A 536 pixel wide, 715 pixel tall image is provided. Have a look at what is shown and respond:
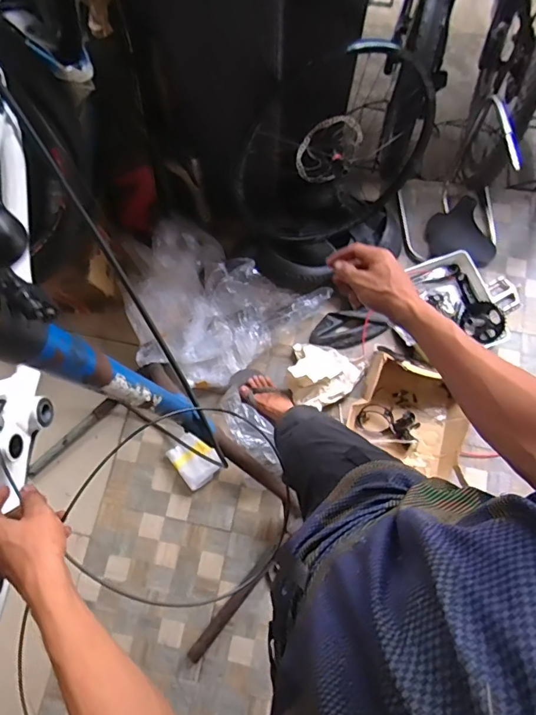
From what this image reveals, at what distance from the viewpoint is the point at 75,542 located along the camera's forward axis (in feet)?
4.373

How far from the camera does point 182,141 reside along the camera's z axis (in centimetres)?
116.9

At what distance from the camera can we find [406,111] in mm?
1358

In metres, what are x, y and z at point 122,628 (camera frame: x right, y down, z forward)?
(-0.398, 0.742, 1.275)

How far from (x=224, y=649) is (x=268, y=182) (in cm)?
133.4

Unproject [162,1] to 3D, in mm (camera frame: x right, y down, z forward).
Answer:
(-205, -693, 905)

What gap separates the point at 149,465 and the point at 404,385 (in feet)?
2.700

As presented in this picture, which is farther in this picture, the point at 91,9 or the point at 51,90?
the point at 51,90

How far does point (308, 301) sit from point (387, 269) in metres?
0.901

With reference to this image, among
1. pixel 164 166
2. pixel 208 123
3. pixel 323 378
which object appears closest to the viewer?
pixel 208 123

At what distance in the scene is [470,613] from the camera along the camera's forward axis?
226 mm

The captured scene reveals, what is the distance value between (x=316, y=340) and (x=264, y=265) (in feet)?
0.943

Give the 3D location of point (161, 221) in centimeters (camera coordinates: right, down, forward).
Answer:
(-32.3, -41.2, 140.6)

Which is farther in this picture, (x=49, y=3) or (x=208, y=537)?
(x=208, y=537)

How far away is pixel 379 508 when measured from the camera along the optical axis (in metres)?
0.538

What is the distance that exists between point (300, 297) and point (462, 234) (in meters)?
0.617

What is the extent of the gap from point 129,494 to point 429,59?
143.5 cm

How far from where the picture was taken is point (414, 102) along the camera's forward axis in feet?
4.333

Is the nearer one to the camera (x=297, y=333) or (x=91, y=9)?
(x=91, y=9)

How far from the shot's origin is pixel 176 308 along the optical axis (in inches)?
57.06

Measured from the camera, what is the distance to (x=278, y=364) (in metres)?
1.483

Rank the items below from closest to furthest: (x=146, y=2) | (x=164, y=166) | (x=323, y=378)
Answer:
(x=146, y=2)
(x=164, y=166)
(x=323, y=378)

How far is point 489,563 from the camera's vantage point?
24.3 cm
